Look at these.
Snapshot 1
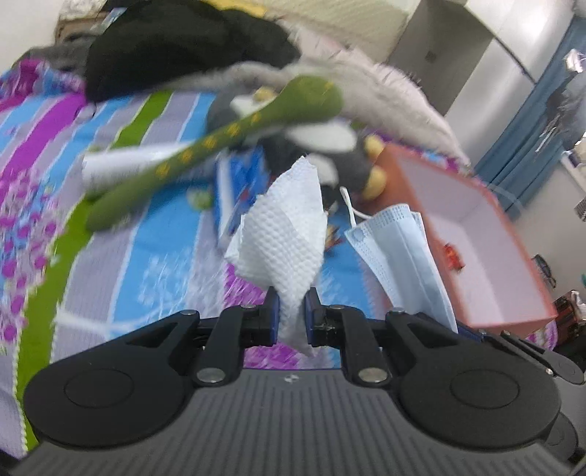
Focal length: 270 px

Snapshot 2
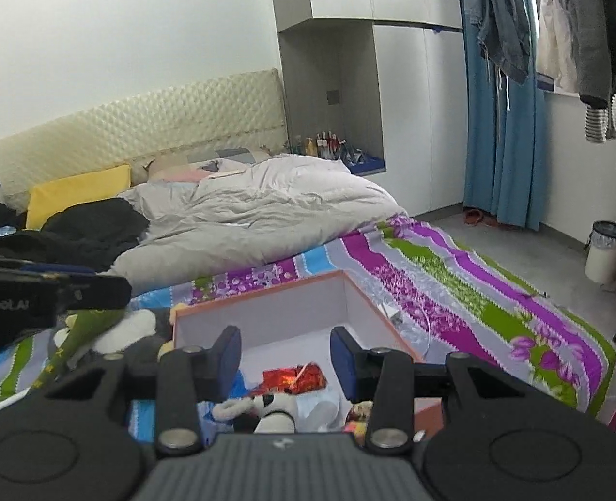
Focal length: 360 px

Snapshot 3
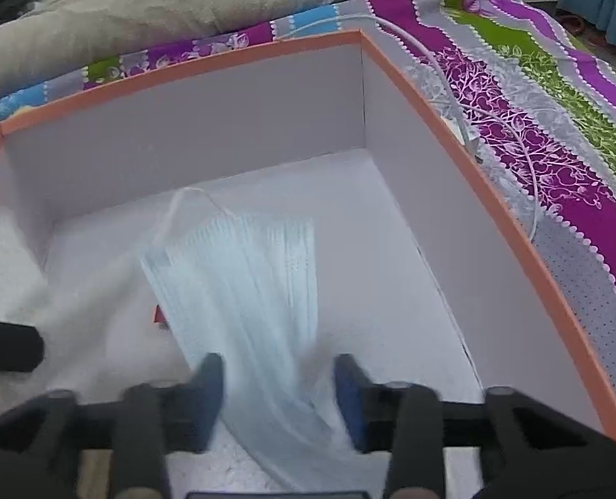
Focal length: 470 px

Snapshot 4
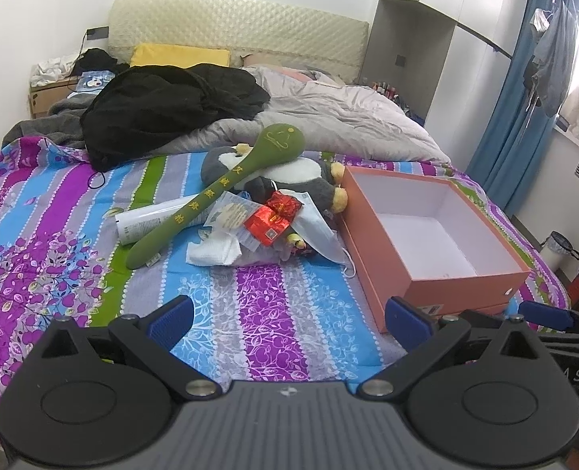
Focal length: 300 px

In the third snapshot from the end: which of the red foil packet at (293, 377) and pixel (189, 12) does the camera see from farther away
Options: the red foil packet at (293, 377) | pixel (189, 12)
pixel (189, 12)
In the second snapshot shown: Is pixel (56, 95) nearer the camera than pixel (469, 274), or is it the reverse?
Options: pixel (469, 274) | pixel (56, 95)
pixel (469, 274)
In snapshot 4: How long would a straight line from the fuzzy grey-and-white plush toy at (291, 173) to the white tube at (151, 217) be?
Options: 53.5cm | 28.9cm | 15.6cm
28.9cm
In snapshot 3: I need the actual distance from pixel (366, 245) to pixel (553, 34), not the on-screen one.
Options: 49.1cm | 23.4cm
49.1cm
